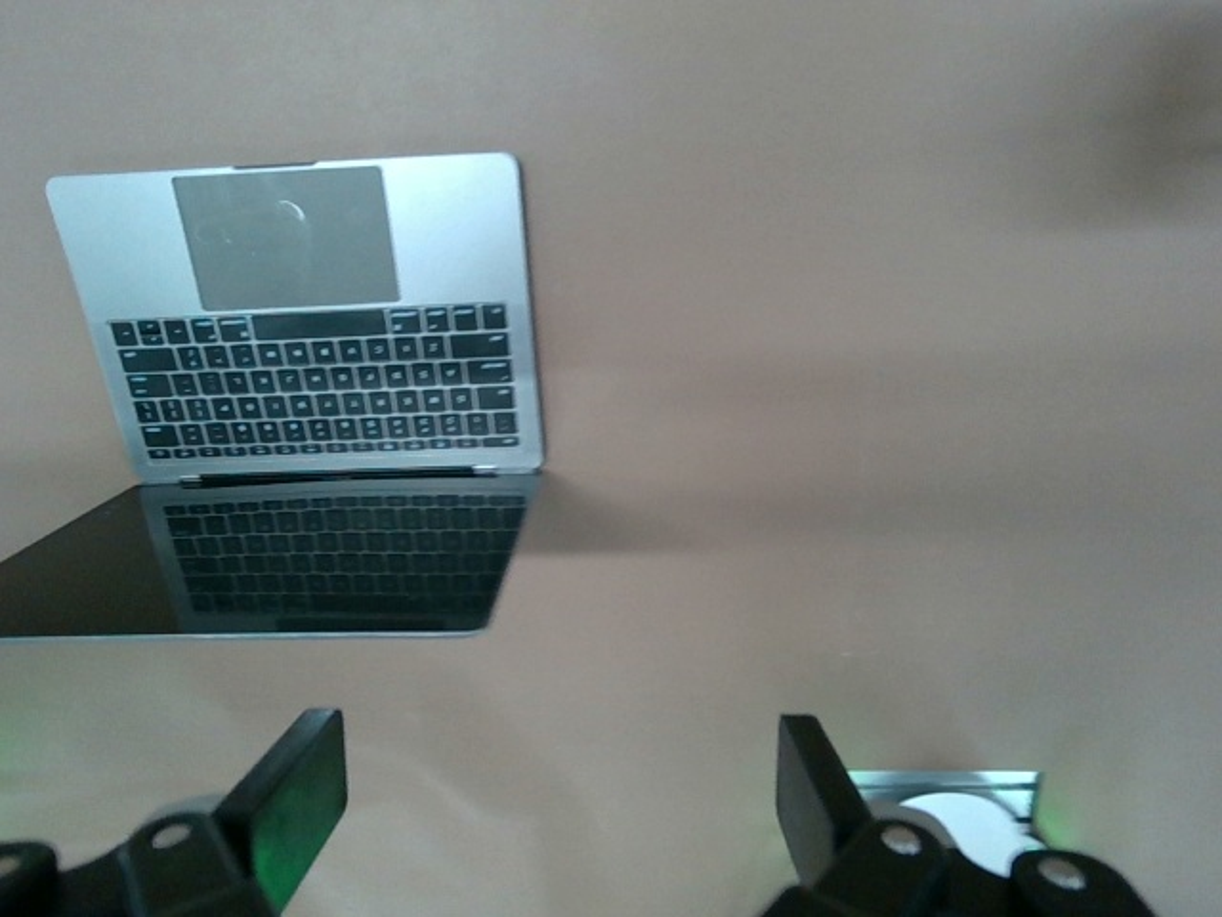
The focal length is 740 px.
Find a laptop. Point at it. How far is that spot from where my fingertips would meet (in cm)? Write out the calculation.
Where the fingertips would meet: at (567, 730), depth: about 16.4 cm
Laptop: at (312, 329), depth: about 49.7 cm
Forward = object depth - fingertip depth = 49.7 - 16.4 = 33.3 cm
Right of the fingertips: about -19.4 cm
Down from the fingertips: about -14.9 cm
Total distance = sqrt(forward^2 + right^2 + down^2) = sqrt(33.3^2 + (-19.4)^2 + (-14.9)^2) = 41.3 cm
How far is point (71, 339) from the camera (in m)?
0.510
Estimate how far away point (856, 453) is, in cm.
52.7
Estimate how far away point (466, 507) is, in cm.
48.2
